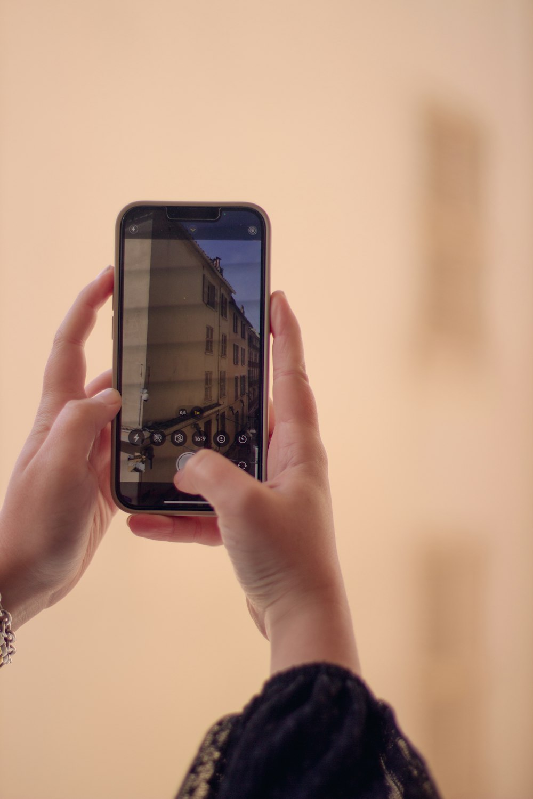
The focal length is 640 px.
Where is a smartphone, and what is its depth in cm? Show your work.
Location: (188, 346)
Edge pixels: (174, 514), (200, 204)
Size in the image = sqrt((200 - 174)**2 + (514 - 204)**2) = 311 px
True size ~ 14.8 cm
Depth = focal length * true size / size in the image = 640 * 14.8 / 311 = 30.5 cm
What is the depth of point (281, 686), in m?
0.195
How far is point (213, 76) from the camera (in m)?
0.367
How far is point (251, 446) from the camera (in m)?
0.303
